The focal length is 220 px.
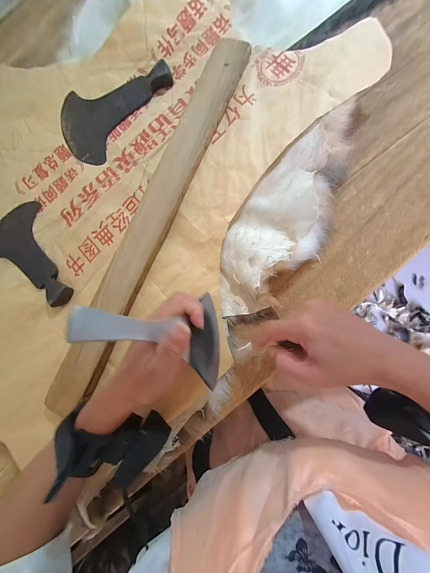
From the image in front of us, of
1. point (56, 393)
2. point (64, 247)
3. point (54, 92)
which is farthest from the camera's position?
point (54, 92)

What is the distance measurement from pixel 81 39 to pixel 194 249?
36.7cm

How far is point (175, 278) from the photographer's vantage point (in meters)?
0.27

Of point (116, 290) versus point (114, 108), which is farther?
point (114, 108)

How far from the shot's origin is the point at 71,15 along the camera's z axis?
33.9 cm

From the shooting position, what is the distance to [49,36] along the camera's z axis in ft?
1.13

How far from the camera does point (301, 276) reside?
0.27 metres

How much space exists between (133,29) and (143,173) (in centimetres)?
20.6

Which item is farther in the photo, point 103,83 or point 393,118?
point 103,83

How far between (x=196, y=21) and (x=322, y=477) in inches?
21.44

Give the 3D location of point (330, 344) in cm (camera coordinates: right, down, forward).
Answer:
(9.5, 4.8, 18.1)

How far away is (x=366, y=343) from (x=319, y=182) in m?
0.19

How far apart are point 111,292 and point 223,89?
281 mm

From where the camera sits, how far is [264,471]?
0.22 metres

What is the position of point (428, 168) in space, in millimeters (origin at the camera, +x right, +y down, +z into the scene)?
(252, -139, 266)

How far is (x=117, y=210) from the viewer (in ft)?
0.94

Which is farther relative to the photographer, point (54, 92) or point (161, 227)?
point (54, 92)

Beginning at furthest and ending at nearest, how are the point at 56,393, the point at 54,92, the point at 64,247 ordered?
the point at 54,92 → the point at 64,247 → the point at 56,393

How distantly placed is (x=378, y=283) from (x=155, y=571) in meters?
0.34

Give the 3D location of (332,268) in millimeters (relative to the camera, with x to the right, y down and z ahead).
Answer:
(141, -21, 266)

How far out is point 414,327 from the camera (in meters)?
1.06

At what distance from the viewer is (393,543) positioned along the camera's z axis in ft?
0.44

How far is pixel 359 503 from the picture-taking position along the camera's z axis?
0.17m
